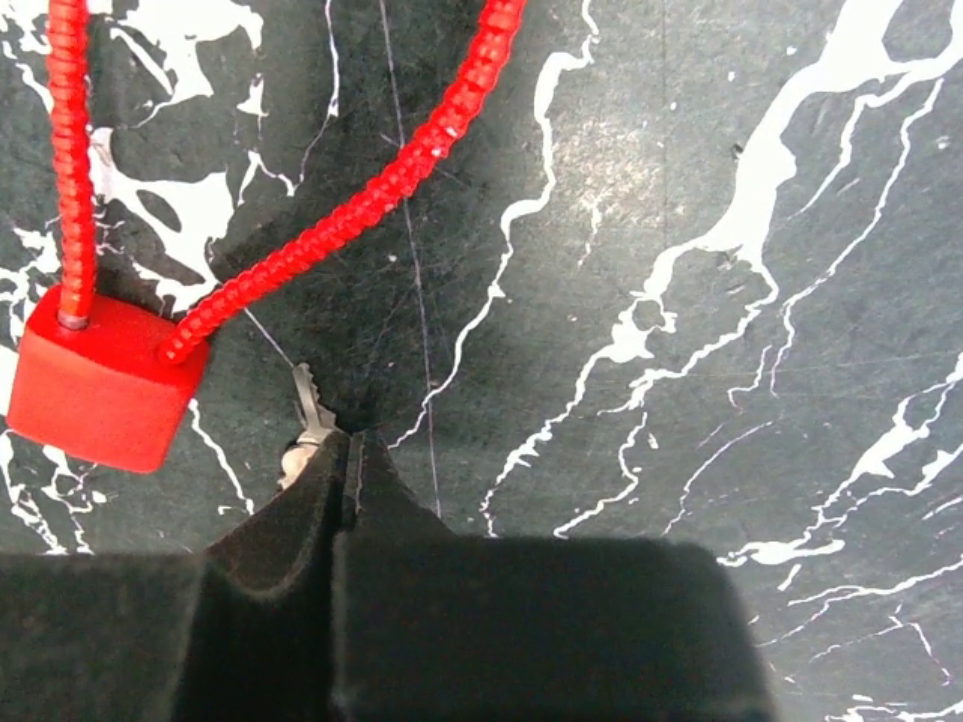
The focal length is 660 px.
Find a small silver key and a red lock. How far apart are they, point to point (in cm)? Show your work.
Small silver key: at (315, 417), depth ≈ 14.9 cm
Red lock: at (103, 394), depth ≈ 12.6 cm
Offset across the image ≈ 3.9 cm
Depth offset = 14.9 - 12.6 = 2.3 cm
Total distance = √(offset across the image² + depth offset²) = √(3.9² + 2.3²) = 4.5 cm
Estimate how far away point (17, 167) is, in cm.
11.9
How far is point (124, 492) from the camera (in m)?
0.177
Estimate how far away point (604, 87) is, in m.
0.100
